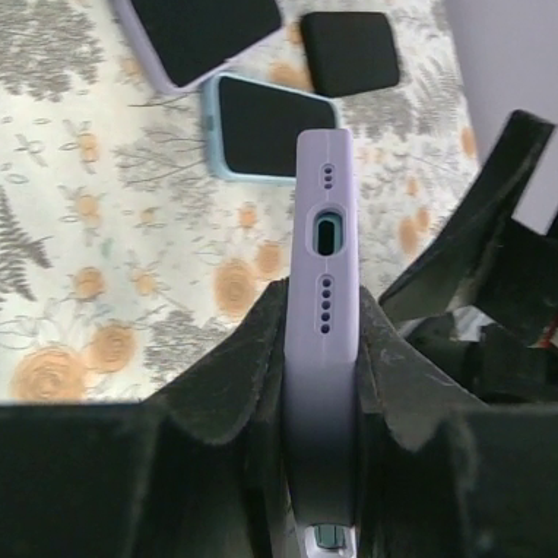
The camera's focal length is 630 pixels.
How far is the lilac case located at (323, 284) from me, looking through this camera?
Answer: Depth: 4.2 inches.
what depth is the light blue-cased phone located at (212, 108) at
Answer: Its depth is about 16.8 inches.
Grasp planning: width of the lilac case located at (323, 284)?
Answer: 0.4 inches
